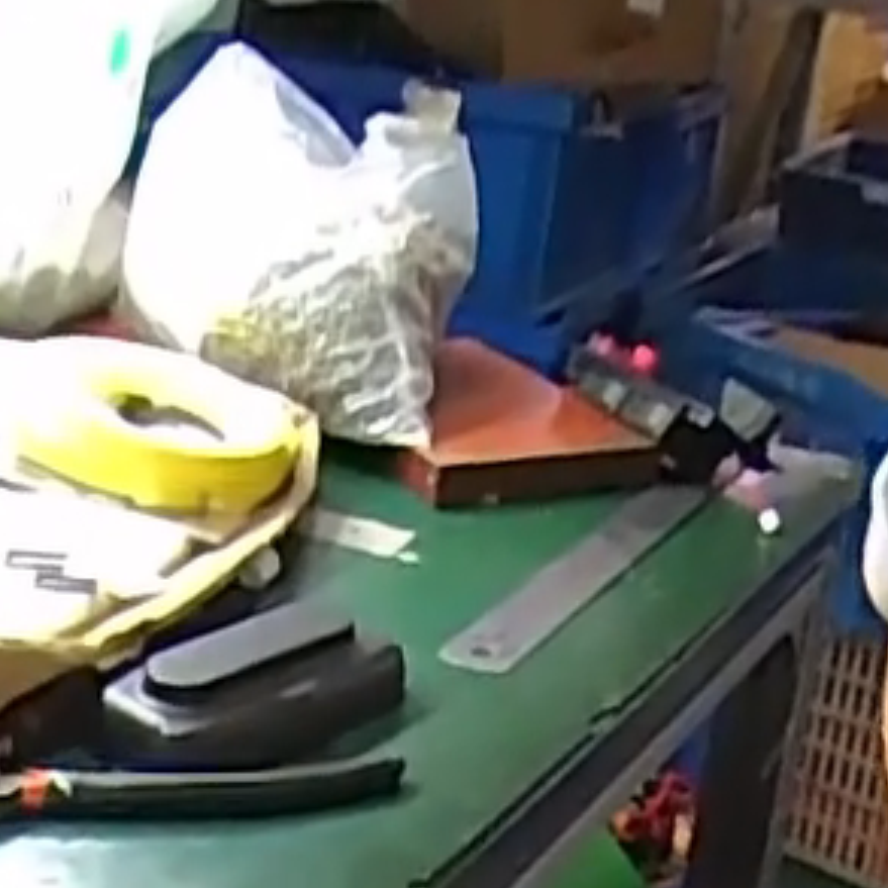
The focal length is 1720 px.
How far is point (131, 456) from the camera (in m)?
0.680
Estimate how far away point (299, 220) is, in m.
0.767
